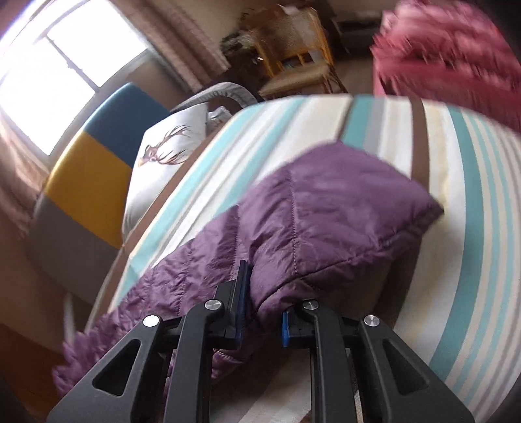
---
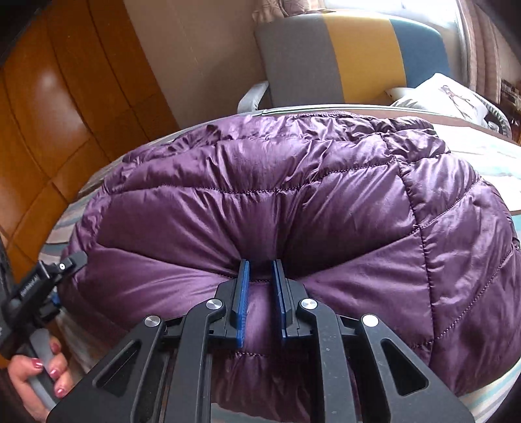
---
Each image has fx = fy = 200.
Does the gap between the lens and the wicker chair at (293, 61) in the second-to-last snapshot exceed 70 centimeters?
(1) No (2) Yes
(2)
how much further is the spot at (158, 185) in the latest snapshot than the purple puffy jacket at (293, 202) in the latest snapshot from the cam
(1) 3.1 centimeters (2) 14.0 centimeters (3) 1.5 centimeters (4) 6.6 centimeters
(1)
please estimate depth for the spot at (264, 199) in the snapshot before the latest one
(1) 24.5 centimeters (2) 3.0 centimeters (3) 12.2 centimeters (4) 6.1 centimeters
(3)
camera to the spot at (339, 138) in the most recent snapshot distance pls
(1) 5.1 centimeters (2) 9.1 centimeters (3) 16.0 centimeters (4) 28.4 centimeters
(3)
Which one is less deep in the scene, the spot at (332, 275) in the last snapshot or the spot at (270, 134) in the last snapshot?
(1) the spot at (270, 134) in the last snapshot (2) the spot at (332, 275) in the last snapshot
(2)
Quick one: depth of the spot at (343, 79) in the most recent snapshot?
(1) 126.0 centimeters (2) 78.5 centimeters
(2)
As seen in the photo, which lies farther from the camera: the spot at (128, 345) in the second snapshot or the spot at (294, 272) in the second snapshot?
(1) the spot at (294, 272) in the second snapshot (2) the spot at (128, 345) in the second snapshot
(1)
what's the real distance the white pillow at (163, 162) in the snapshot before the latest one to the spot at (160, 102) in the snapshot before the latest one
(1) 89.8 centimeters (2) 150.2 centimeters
(1)
